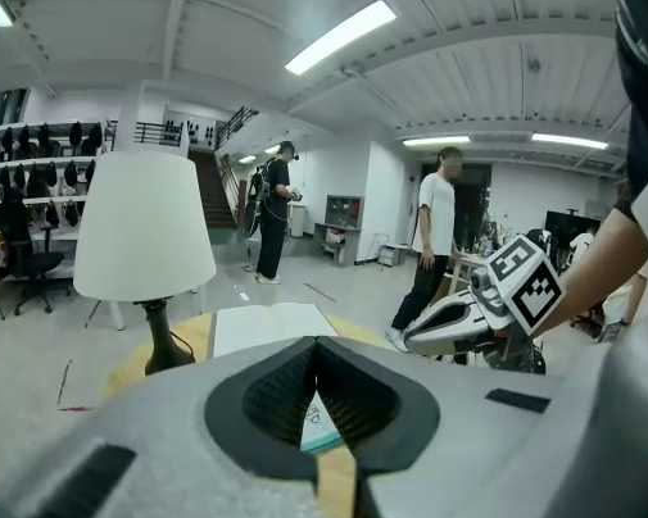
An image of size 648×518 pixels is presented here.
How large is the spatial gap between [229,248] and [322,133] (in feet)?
10.43

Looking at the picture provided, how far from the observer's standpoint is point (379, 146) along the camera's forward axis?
11.134 feet

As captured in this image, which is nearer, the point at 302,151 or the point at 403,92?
the point at 403,92

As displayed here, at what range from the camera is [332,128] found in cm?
361.1

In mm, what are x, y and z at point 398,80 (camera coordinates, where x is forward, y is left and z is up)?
(1957, -1073, 2441)

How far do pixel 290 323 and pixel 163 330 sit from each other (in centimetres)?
30.4

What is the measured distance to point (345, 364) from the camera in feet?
0.28

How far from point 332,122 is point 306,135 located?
884mm

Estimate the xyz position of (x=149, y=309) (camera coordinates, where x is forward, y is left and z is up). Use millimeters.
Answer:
(237, 271, -86)

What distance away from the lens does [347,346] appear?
3.89 inches

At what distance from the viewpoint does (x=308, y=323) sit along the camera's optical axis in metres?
0.52

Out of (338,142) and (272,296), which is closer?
(272,296)

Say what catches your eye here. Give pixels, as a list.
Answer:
- pouch (322,428)

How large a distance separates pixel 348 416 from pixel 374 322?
2.04 meters

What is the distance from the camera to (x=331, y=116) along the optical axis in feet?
10.63

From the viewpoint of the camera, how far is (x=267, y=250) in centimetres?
237.1

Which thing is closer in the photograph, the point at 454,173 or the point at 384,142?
the point at 454,173

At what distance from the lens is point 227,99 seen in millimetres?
2206
